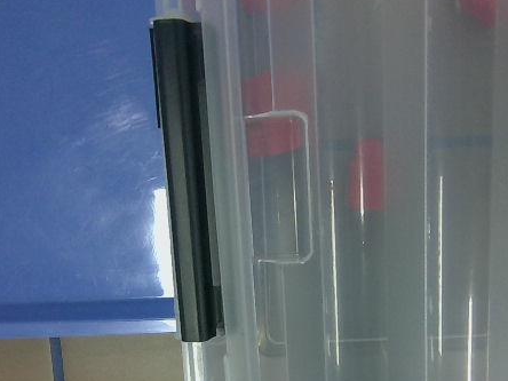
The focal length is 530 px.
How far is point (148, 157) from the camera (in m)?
0.459
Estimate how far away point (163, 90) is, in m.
0.281
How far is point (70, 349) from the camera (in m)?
0.493
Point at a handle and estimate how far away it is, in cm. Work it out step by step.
Pixel: (185, 175)
Edges: (167, 179), (210, 175)
Size in the image = sqrt((210 - 167)**2 + (179 - 175)**2) = 43 px
Real size ~ 2.4 cm
Distance = focal length * real size / size in the image = 530 * 2.4 / 43 = 29.6 cm
